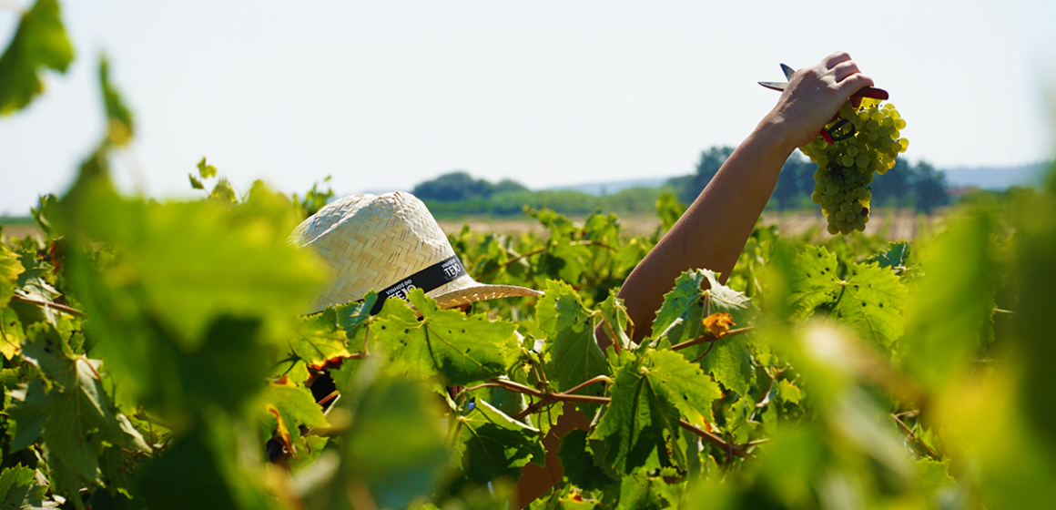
Measured along its longest side, the green grape is about 15cm.
The pruning shears appears at a camera distance of 92cm.
In the comparison between the green grape and the straw hat, the closer to the camera is the green grape.
